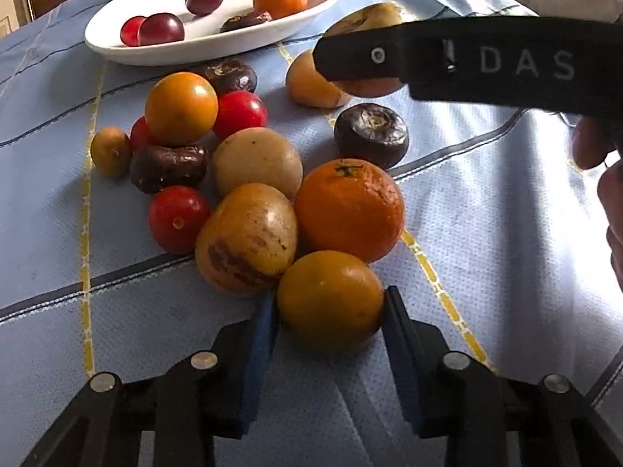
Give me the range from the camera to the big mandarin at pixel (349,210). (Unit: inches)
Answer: 4.9 in
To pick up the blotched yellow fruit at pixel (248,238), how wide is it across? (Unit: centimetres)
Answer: 3.5 cm
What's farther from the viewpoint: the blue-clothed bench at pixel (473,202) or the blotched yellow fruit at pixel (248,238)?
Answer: the blue-clothed bench
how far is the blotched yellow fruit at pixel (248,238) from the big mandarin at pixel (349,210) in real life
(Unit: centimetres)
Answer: 3.8 cm
